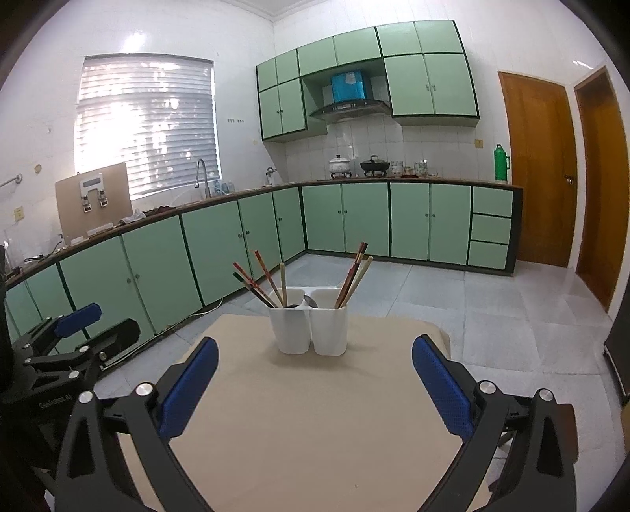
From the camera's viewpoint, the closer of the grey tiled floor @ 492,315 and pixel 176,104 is the grey tiled floor @ 492,315.
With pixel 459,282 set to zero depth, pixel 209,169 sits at 0.37 m.
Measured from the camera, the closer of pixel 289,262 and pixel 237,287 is pixel 237,287.
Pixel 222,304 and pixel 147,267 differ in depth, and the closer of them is pixel 147,267.
